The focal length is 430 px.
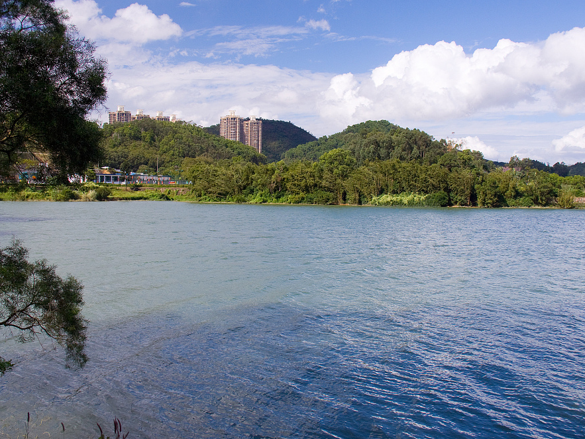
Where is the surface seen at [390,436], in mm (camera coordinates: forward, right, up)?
(7544, 1730, -3826)

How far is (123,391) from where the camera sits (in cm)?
887

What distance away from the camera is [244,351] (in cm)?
1136

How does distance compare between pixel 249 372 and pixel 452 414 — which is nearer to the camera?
pixel 452 414

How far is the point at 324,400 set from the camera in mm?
8777

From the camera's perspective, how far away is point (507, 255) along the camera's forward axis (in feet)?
99.4

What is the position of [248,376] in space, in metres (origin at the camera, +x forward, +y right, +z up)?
(9.83, -1.01, -3.61)

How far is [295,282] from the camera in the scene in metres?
20.3

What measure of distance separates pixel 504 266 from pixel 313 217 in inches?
1735

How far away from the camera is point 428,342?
12289 mm

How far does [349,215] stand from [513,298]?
185ft

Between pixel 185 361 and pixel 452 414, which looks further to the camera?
pixel 185 361

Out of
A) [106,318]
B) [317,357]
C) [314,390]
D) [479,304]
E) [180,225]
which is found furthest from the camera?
[180,225]

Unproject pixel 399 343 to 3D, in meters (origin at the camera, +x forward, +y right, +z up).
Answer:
(12.20, 3.04, -3.54)

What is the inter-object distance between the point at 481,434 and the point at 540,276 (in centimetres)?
1798

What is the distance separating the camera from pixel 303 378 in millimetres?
9766

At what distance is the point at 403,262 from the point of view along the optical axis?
87.2 feet

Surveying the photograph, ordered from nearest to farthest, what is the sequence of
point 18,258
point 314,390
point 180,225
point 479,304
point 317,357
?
point 18,258
point 314,390
point 317,357
point 479,304
point 180,225

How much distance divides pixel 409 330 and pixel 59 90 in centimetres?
1130

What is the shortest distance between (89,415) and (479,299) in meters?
14.9

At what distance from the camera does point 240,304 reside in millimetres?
16192

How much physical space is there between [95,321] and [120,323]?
34.2 inches

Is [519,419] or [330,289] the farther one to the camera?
[330,289]
